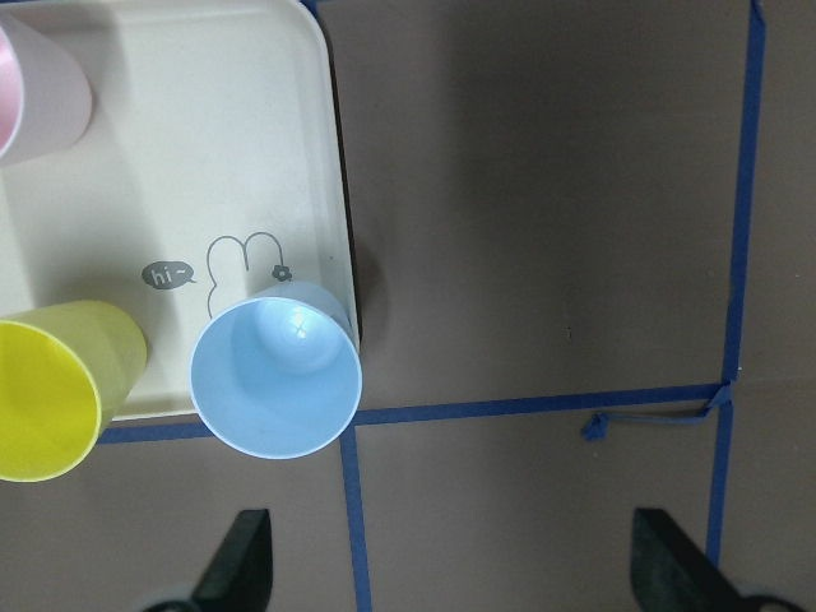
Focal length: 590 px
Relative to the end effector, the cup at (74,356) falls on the left.
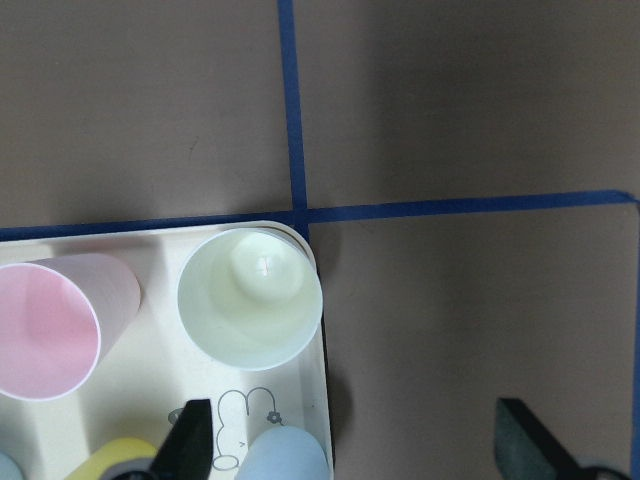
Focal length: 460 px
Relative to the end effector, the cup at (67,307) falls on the left.
